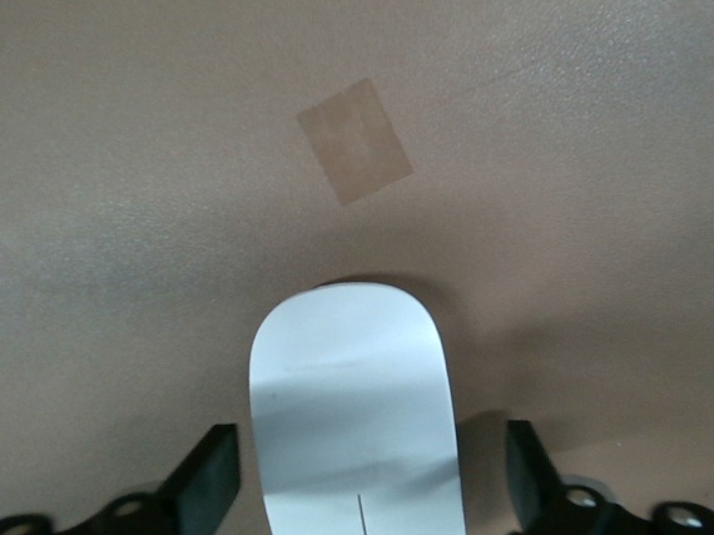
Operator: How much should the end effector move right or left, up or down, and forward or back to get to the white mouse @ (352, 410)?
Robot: 0.005m to the left, 0.019m up, 0.024m back.
